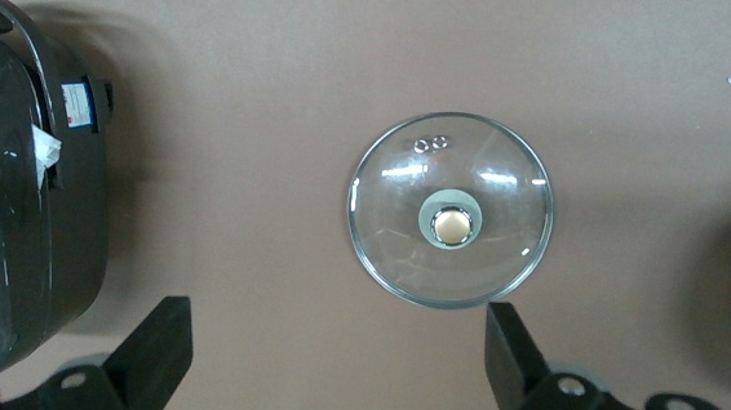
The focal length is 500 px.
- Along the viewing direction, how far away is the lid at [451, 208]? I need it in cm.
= 55.0
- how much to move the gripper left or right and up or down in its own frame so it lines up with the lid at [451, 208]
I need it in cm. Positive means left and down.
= [-9.8, 4.7]
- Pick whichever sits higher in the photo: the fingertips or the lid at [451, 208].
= the lid at [451, 208]
